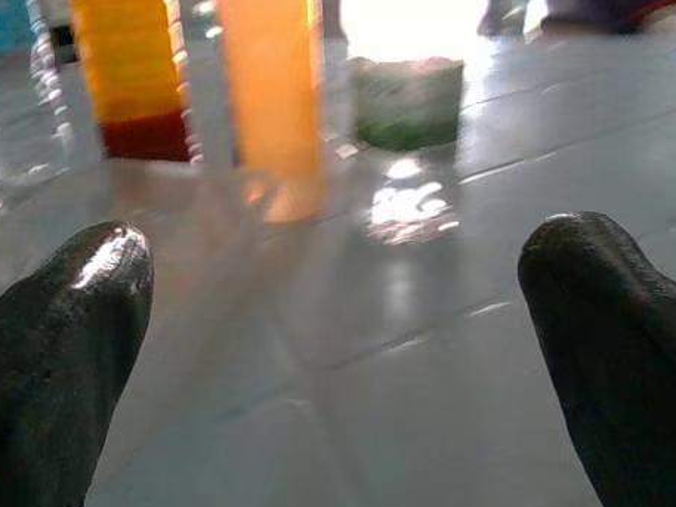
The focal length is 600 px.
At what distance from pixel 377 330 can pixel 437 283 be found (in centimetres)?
4.5

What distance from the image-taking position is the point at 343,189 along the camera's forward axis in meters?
0.36

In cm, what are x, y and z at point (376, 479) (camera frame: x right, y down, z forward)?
(1.2, 7.2, 19.4)

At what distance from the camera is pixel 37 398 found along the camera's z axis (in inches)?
2.36

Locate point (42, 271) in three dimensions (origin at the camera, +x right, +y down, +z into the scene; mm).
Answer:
(-39, 2, 76)

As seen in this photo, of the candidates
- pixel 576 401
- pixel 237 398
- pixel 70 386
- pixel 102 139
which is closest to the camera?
pixel 70 386

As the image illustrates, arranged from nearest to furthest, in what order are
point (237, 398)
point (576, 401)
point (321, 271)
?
point (576, 401)
point (237, 398)
point (321, 271)

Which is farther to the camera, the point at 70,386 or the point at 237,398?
the point at 237,398

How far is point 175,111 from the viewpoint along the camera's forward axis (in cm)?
34.8

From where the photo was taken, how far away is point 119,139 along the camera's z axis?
349 mm

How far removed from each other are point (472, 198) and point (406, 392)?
6.29 inches

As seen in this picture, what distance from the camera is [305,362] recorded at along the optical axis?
0.782 feet

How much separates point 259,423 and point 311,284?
8.7 centimetres

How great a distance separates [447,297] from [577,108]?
0.29 m

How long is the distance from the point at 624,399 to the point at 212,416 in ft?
0.54

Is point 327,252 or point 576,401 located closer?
point 576,401

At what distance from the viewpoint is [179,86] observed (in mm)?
343

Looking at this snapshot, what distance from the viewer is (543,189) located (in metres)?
0.36

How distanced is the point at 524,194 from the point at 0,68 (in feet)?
1.11

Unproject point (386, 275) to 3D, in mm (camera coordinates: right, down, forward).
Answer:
(23, 11, 291)

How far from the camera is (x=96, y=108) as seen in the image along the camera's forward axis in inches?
13.31

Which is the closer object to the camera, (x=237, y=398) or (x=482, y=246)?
(x=237, y=398)

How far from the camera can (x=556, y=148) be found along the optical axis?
41.4cm
